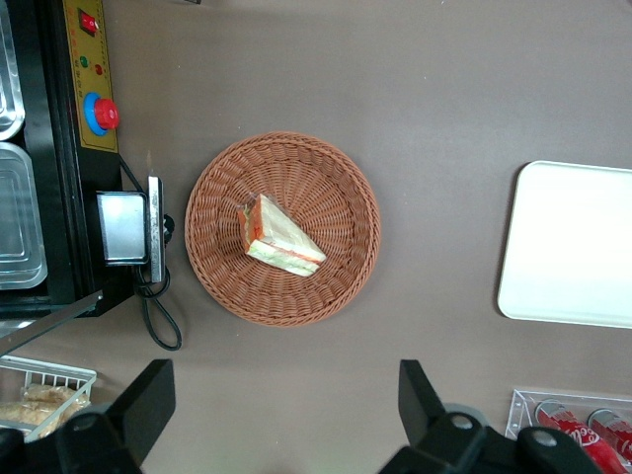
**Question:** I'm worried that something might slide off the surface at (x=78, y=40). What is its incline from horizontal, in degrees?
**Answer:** 89°

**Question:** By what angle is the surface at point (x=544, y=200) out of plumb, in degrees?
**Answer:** 90°

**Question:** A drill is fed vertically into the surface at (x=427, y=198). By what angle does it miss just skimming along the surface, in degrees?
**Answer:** 90°

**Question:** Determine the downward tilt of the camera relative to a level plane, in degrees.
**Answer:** 82°

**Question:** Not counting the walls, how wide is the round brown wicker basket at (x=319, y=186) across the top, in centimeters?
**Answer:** 27.4 cm

